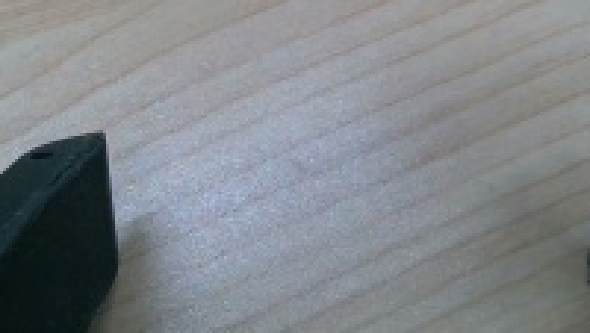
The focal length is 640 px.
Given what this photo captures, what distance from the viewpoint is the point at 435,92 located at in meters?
0.118

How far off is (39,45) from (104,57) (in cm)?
1.3

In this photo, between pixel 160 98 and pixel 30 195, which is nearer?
pixel 30 195

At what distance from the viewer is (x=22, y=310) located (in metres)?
0.063

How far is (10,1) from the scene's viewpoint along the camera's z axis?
127 mm

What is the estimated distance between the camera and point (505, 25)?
0.125m

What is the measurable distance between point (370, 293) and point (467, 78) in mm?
45

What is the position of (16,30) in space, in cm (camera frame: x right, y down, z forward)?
(-5.5, -2.7, 12.4)

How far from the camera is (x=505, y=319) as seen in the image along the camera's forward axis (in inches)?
3.93

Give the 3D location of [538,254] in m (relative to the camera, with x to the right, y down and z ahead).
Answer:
(0.039, 0.014, 0.104)

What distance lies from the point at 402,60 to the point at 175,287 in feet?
0.193

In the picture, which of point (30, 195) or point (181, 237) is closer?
point (30, 195)

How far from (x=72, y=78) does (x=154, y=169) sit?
26mm

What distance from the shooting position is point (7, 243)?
0.061 m

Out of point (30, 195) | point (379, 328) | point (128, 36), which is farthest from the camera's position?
point (128, 36)

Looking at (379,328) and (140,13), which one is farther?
(140,13)

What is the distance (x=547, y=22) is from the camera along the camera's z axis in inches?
4.93

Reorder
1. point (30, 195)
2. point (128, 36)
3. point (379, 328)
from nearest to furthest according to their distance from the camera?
point (30, 195) < point (379, 328) < point (128, 36)

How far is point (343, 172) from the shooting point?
111 millimetres

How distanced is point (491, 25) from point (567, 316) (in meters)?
0.057

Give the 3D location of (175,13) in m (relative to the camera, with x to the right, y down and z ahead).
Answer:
(-0.024, -0.031, 0.126)

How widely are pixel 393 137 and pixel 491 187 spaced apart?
19 mm

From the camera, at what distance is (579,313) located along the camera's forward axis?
100 mm
